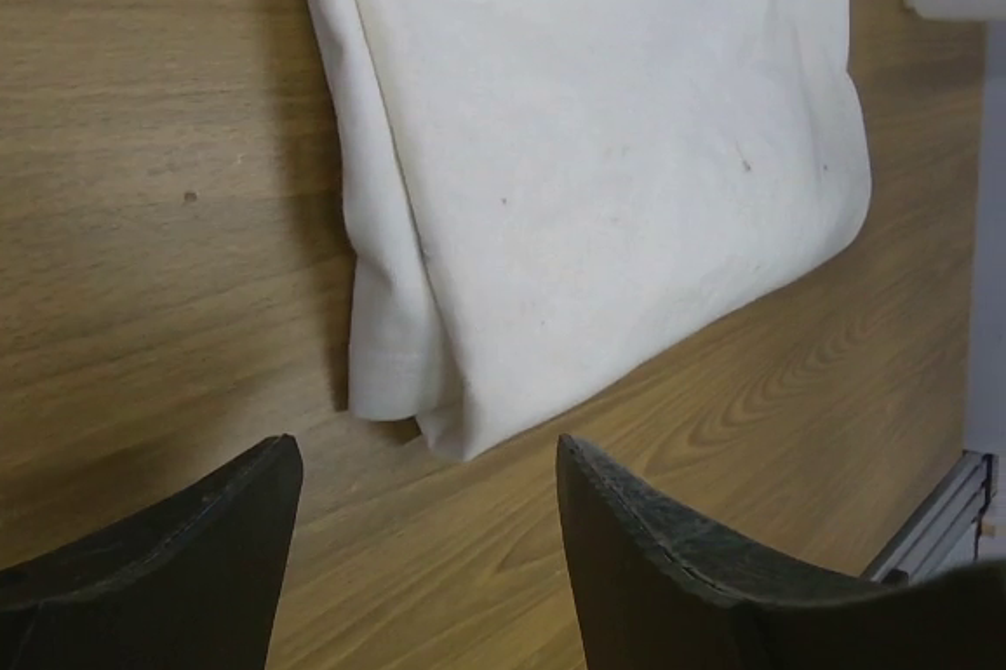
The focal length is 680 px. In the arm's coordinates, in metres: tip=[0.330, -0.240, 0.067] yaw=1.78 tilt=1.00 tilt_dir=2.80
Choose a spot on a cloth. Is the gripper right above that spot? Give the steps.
Cloth: at (606, 143)
Where the gripper would land: (311, 421)
Gap right in the image ~ 0.084 m
Gap up in the image ~ 0.081 m
Image right, in the arm's axes = (cos(yaw), sin(yaw)) = (cos(1.78), sin(1.78)) = (-0.208, 0.978)
Image up, in the arm's axes = (-sin(yaw), cos(yaw)) = (-0.978, -0.208)
Move = gap right * image right + gap up * image up = 0.084 * (-0.208, 0.978) + 0.081 * (-0.978, -0.208) = (-0.097, 0.065) m
Target = tip + move = (0.330, -0.240) + (-0.097, 0.065) = (0.233, -0.175) m
Length of the move = sqrt((-0.097)**2 + 0.065**2) = 0.117 m
Lined up (within 0.02 m)? 0.117 >= 0.02, so no
